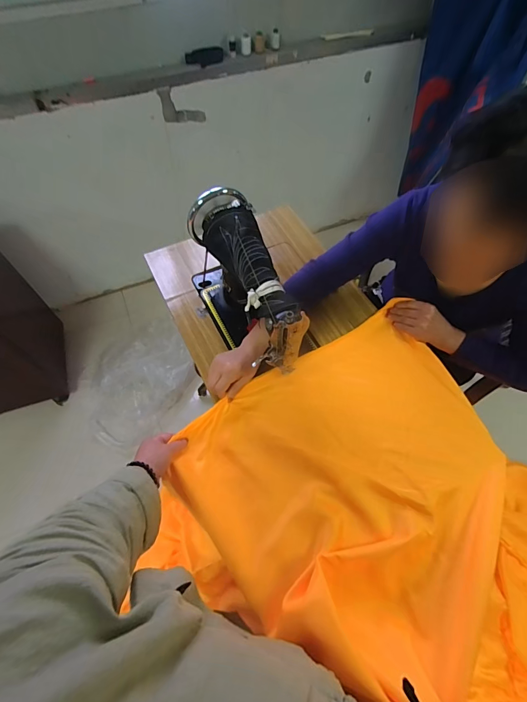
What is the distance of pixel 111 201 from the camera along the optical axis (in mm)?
1402

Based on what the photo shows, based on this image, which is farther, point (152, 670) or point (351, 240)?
point (351, 240)

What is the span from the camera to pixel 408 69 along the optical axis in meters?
1.429

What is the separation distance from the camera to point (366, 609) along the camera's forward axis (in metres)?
0.509

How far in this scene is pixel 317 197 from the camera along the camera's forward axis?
1.714m

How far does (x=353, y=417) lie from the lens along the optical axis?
0.658 m

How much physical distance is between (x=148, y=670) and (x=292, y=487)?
16.29 inches

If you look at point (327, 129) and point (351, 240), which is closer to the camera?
point (351, 240)

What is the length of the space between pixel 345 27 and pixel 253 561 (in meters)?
1.683

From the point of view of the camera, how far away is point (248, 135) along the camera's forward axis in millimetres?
1394

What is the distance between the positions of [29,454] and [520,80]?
7.233 ft

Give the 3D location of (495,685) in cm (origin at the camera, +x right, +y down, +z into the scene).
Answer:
(65.1, 93.9, 97.2)

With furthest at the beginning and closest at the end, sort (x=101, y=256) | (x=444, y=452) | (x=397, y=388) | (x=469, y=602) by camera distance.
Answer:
(x=101, y=256), (x=397, y=388), (x=444, y=452), (x=469, y=602)

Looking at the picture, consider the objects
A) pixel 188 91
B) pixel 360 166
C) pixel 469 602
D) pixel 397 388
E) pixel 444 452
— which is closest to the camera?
pixel 469 602

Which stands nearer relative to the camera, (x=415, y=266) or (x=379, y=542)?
(x=379, y=542)

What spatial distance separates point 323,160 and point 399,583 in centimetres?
163.6

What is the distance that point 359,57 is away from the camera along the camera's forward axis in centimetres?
134.6

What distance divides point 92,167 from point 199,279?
832 mm

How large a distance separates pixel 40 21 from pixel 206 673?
58.12 inches

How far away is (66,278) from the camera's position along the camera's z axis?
5.017 ft

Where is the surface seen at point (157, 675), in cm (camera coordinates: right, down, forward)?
(-6.3, 19.3, 20.6)

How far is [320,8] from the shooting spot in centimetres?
118.4

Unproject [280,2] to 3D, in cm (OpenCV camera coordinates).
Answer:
(5.6, -114.8, 114.3)
